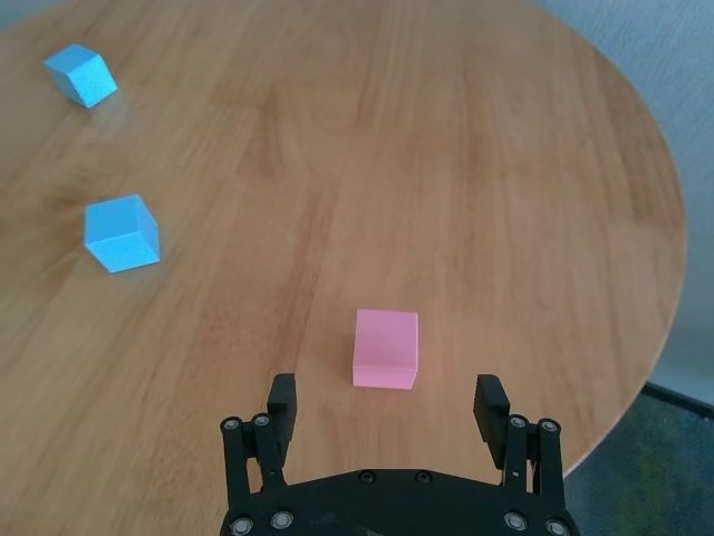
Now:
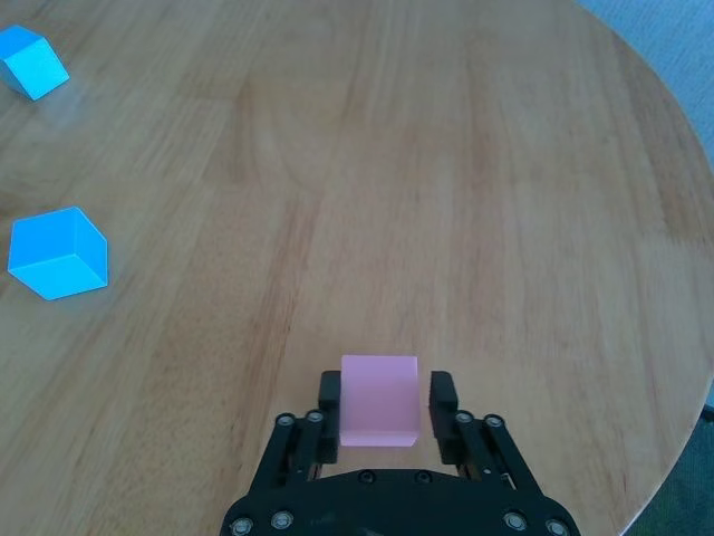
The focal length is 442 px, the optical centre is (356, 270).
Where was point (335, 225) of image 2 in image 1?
[350, 211]
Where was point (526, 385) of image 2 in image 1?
[511, 340]
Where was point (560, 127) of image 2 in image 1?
[545, 130]
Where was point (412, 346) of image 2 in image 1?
[416, 308]
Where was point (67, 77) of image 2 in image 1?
[116, 88]
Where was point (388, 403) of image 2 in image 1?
[397, 345]
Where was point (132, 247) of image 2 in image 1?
[179, 230]
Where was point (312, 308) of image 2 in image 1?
[333, 279]
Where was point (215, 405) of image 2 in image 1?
[254, 355]
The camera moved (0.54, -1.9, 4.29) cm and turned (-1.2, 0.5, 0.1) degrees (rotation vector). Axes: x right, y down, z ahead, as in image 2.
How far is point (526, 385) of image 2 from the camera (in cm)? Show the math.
In image 1: (511, 340)
Lens distortion: small
With the camera's turn undone = (511, 340) rotated by (1.2, -0.5, -0.1) degrees = (506, 330)
Parallax in y = 330 − 385 = -55 px
Pixels from centre = 330 − 270 = 60 px
Depth = (focal length × move down − pixels from centre × move ahead) / parallax = (442 × (-1.9) − 60 × 4.29) / (-55) = (-839.8 − 257.4) / (-55) = -1097.2 / (-55) = 19.9 cm
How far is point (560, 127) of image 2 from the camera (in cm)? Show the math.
In image 1: (545, 130)
Lens distortion: small
With the camera's turn undone = (545, 130) rotated by (1.2, -0.5, -0.1) degrees = (541, 120)
Parallax in x = 541 − 560 = -19 px
Pixels from centre = 541 − 356 = 185 px
Depth = (focal length × move right − pixels from centre × move ahead) / parallax = (442 × 0.54 − 185 × 4.29) / (-19) = (238.68 − 793.65) / (-19) = -554.97 / (-19) = 29.2 cm
